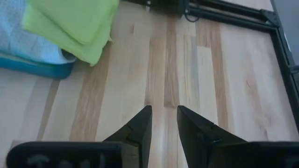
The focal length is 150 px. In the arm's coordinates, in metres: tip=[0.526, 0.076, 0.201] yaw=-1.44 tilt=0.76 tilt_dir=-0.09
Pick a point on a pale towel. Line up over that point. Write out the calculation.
Pale towel: at (21, 42)
Where the gripper would land: (132, 132)
Error right in the image: about -0.202 m
Error up in the image: about 0.136 m
Image right, in the arm's axes = (cos(yaw), sin(yaw)) = (cos(-1.44), sin(-1.44)) = (0.130, -0.991)
Image up, in the arm's axes = (-sin(yaw), cos(yaw)) = (0.991, 0.130)
Move = error right * image right + error up * image up = -0.202 * (0.130, -0.991) + 0.136 * (0.991, 0.130) = (0.109, 0.218) m
Target = tip + move = (0.526, 0.076) + (0.109, 0.218) = (0.635, 0.294) m
Length of the move = sqrt(0.109^2 + 0.218^2) = 0.244 m
Lined up already (within 0.02 m)? 0.244 >= 0.02, so no
